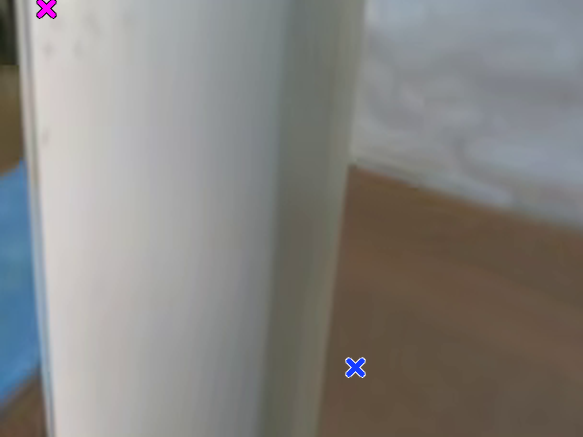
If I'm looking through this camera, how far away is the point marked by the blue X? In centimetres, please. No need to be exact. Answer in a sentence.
I'd say 43 cm.

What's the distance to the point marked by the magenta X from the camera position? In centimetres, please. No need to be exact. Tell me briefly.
Roughly 4 cm.

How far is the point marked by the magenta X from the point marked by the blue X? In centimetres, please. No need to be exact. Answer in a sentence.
That's roughly 41 cm.

